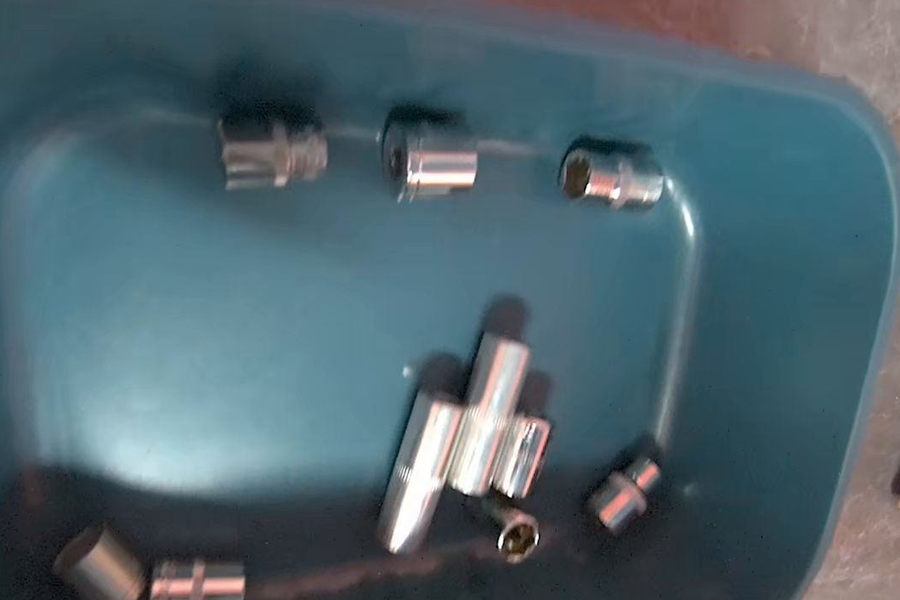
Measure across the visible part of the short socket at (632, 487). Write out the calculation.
Real size ≈ 3.0 cm
Edge pixels: (599, 522), (655, 464)
Size in pixels = sqrt((655 - 599)^2 + (522 - 464)^2) = 81 px
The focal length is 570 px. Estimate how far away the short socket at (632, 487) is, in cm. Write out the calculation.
Depth = focal length * real size / size in pixels = 570 * 3.0 / 81 = 21.1 cm
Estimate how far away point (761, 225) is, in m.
0.189
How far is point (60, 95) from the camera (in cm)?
12.4
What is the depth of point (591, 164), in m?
0.176
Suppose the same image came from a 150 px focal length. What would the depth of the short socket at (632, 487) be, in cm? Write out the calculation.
Depth = focal length * real size / size in pixels = 150 * 3.0 / 81 = 5.6 cm
